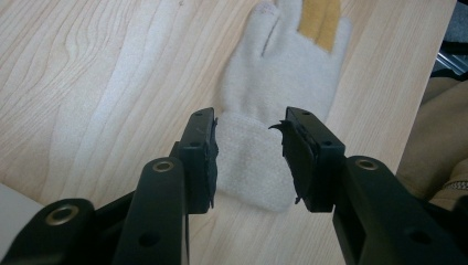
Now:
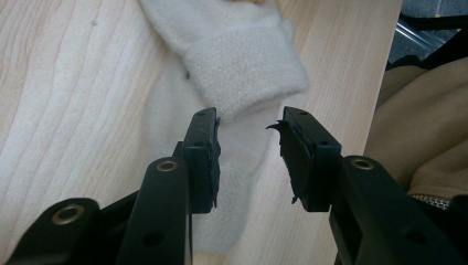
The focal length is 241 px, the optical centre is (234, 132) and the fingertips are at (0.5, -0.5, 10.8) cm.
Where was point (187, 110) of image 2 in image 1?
[262, 83]
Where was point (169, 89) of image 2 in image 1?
[244, 65]
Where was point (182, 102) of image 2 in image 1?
[258, 75]
